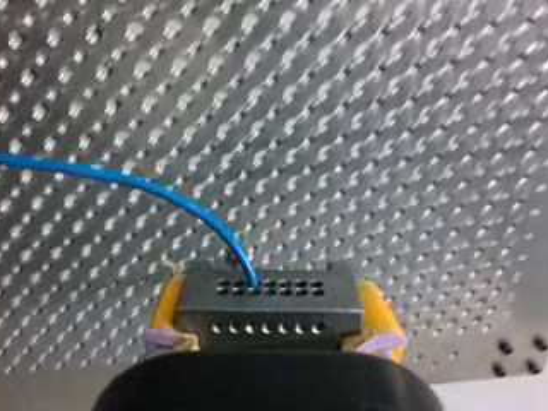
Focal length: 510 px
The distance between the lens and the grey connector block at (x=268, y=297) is 12.0 centimetres.
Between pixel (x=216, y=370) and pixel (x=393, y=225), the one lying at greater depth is pixel (x=393, y=225).
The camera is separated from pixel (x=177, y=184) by 32.4 centimetres.
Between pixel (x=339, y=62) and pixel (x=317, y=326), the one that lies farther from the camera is pixel (x=339, y=62).
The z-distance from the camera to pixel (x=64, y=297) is 36.6 centimetres.
